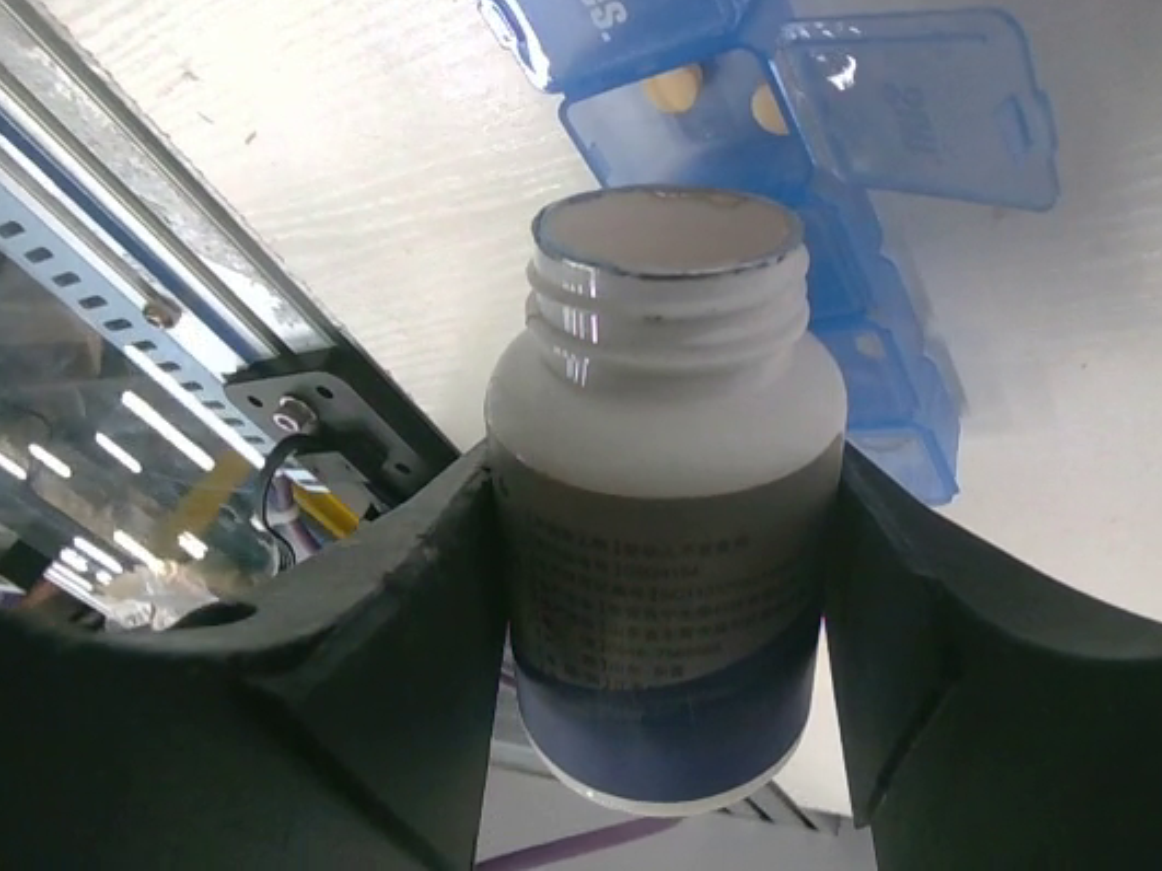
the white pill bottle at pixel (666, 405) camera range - 100 mm
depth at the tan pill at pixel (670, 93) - 144 mm
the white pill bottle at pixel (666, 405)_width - 44 mm
